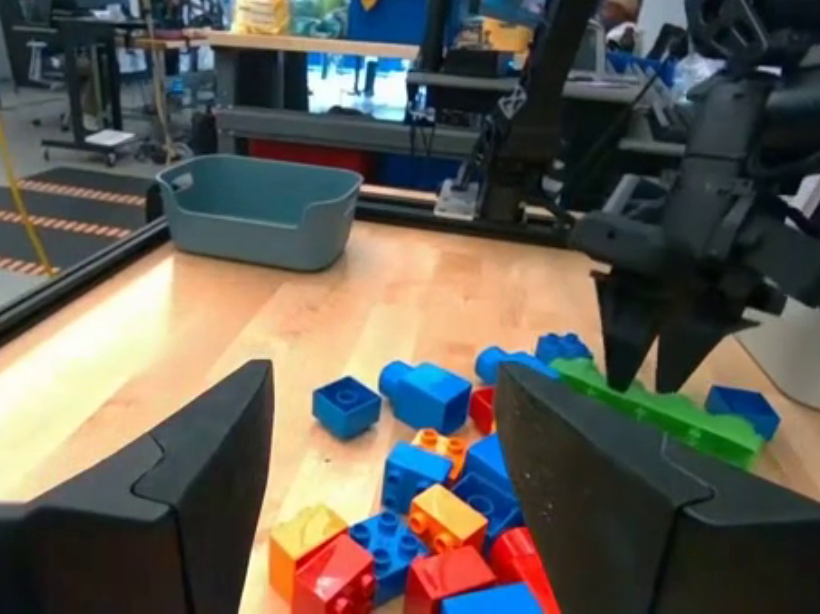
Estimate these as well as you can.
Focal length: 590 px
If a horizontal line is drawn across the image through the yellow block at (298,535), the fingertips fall above it.
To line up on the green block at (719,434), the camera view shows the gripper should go down.
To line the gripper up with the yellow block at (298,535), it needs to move 24 millimeters to the left.
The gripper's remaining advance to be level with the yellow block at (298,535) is 107 millimeters.
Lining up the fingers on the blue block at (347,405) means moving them 0 millimeters to the left and 129 millimeters down.
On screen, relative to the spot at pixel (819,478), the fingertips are higher.
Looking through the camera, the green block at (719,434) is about 346 millimeters away.
